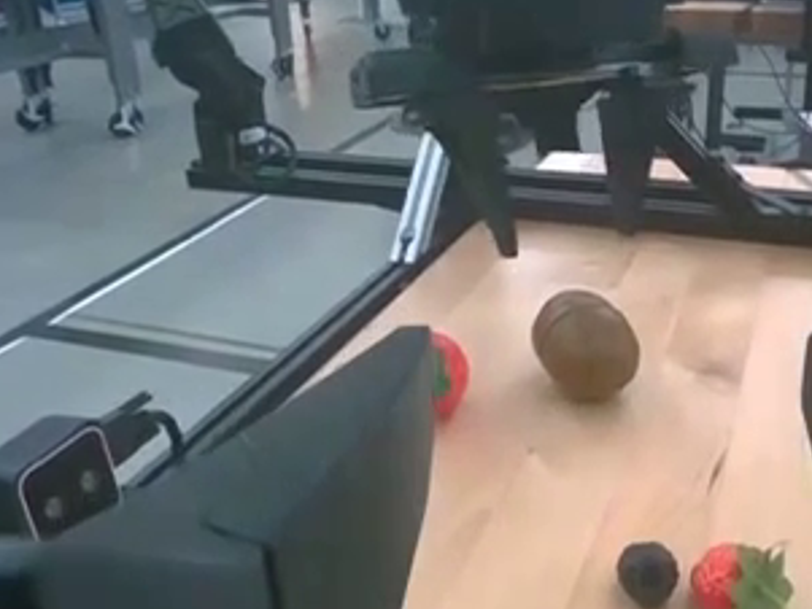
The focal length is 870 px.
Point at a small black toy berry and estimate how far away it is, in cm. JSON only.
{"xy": [648, 572], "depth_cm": 32.8}
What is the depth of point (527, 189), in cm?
72.5
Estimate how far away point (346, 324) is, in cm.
54.7
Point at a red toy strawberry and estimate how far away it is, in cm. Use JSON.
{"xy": [737, 578], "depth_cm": 31.1}
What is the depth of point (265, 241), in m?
2.86
